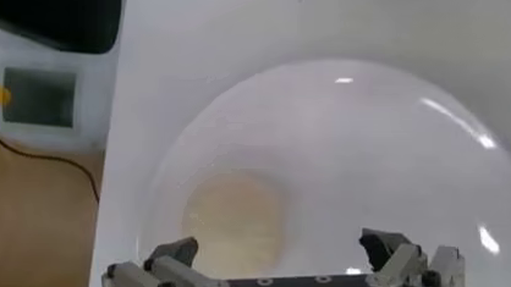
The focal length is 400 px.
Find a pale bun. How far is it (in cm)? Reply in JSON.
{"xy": [234, 216], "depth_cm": 33.0}
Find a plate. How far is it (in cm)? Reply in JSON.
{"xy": [439, 161], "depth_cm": 33.1}
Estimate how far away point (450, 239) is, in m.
0.329
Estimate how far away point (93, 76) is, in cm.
84.9
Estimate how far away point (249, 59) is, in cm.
35.3
